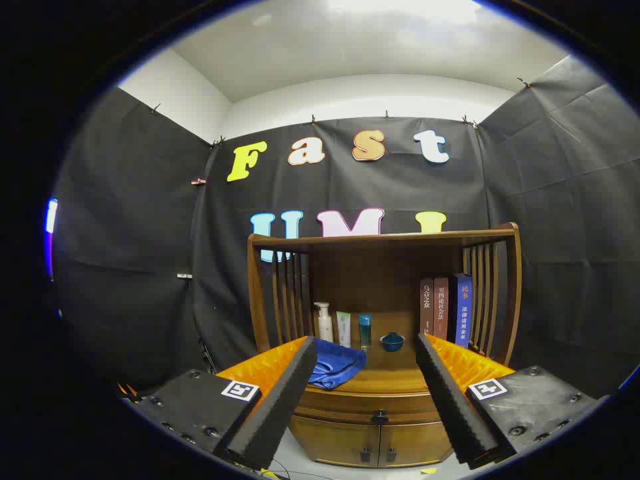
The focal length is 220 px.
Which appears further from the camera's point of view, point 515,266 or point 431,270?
point 431,270

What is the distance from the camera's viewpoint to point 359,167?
44.77 inches

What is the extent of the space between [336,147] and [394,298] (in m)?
1.022

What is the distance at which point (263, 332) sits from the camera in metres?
0.444

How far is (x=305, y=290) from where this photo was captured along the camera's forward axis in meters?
0.737

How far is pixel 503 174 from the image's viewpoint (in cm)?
83.3

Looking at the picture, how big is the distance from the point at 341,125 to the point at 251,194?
0.756 m

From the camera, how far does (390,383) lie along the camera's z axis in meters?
0.370

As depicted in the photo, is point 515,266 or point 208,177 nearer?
point 515,266

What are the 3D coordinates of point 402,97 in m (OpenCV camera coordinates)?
(0.538, -1.274, 1.233)

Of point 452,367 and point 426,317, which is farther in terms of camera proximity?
point 426,317

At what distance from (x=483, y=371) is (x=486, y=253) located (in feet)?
1.640

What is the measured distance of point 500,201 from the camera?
2.837 feet

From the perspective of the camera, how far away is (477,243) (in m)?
0.446

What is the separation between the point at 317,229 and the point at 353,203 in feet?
0.786

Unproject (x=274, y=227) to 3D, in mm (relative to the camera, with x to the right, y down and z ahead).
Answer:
(-254, -82, 1186)

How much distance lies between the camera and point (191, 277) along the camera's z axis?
1.165 meters
